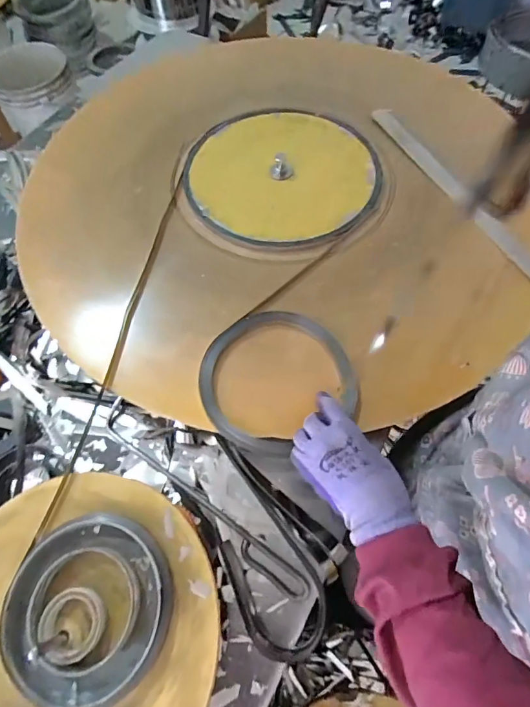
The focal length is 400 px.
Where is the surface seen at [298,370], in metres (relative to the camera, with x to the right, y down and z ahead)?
(0.041, 0.020, 0.505)

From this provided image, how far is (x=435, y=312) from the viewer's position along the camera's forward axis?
1.789 ft

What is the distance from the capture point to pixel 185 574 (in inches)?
16.24

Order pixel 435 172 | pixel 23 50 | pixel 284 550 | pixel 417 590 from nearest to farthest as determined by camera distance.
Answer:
pixel 417 590, pixel 284 550, pixel 435 172, pixel 23 50

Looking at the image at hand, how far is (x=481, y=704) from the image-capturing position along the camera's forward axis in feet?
0.85

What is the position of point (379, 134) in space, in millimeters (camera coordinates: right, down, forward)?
(197, -380, 686)

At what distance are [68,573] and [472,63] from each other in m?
2.80

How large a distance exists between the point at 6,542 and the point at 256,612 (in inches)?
10.88

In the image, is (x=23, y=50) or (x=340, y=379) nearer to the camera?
(x=340, y=379)

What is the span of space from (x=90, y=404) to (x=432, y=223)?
557mm

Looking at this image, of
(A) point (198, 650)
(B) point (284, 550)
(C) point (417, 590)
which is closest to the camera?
(C) point (417, 590)

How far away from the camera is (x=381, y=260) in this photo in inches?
22.67

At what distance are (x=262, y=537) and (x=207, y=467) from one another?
0.10 m

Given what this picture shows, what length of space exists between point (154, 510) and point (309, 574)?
18.3 cm

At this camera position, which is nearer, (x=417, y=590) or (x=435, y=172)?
(x=417, y=590)

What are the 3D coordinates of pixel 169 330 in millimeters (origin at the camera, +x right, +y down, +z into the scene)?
(-128, -32, 533)

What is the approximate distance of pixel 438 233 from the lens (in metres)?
0.60

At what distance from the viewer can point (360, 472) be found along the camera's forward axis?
0.37 m

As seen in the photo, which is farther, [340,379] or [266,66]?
[266,66]

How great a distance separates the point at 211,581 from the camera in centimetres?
41.0

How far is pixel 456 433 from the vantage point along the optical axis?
486 millimetres

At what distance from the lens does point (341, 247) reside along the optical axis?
57.3cm

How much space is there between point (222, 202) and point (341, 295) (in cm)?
25.9
